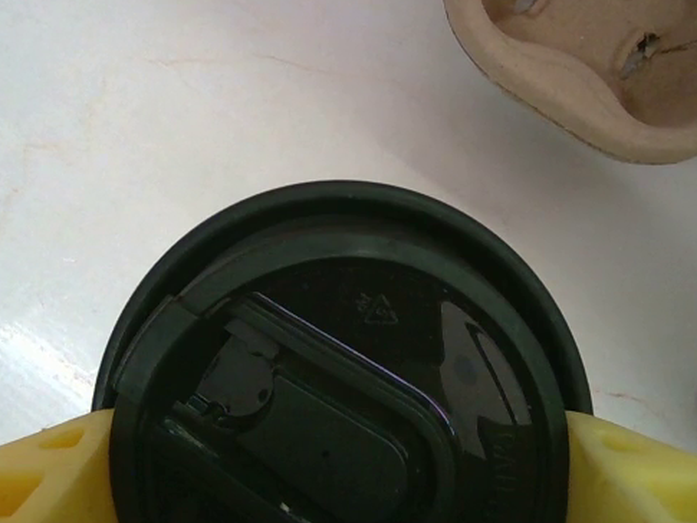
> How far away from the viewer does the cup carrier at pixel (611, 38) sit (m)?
0.215m
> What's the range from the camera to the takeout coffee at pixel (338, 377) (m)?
0.085m
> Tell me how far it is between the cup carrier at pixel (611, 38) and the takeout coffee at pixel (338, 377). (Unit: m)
0.195m
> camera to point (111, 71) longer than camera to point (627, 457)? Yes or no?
yes
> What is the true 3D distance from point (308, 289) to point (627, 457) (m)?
0.050m
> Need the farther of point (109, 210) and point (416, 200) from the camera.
point (109, 210)
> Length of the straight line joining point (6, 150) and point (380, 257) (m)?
0.196m
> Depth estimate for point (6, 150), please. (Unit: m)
0.217m
